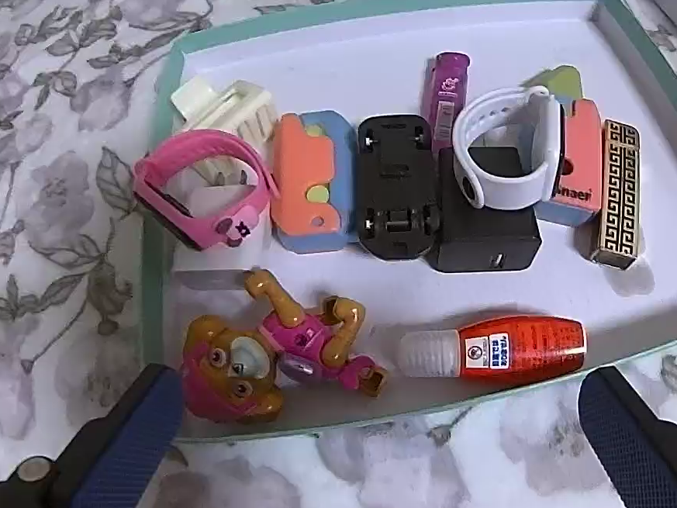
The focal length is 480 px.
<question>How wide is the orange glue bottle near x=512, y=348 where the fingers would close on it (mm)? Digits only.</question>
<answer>24</answer>
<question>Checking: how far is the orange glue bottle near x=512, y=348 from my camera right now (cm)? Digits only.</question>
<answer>17.5</answer>
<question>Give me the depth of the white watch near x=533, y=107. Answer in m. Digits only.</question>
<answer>0.201</answer>
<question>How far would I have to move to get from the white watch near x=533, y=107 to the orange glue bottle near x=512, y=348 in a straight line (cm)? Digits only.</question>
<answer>10.5</answer>
